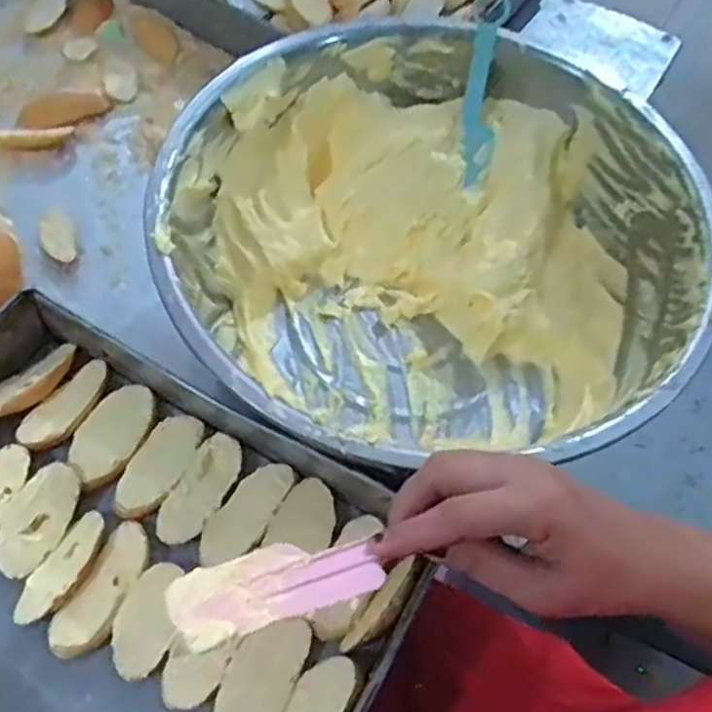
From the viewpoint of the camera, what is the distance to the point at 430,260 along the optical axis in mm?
618

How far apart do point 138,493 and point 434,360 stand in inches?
10.24

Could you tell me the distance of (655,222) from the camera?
1.866 feet

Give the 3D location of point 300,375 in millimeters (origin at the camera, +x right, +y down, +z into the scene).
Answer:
(-45, 17, 589)

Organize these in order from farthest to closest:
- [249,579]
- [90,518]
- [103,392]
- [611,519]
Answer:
1. [103,392]
2. [90,518]
3. [611,519]
4. [249,579]

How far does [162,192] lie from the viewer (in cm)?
49.3

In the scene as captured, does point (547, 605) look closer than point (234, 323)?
Yes

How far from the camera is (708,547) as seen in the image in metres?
0.38

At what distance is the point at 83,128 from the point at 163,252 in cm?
31.9

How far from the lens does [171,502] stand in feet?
1.66

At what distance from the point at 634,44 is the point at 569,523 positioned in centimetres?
68.1

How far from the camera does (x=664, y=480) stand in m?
1.01

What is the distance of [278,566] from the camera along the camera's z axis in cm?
31.1

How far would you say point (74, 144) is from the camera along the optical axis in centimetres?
69.4

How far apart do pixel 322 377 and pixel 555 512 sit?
0.29m

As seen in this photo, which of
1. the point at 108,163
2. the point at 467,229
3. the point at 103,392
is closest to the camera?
the point at 103,392

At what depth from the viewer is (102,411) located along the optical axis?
1.768 ft

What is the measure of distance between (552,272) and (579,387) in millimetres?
135

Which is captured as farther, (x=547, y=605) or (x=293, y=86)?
(x=293, y=86)

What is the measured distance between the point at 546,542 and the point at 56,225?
0.52 metres

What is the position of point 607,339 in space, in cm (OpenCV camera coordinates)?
(19.7, -1.2, 58.5)

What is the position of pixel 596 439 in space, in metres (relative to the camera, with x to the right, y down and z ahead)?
(0.139, 0.049, 0.426)
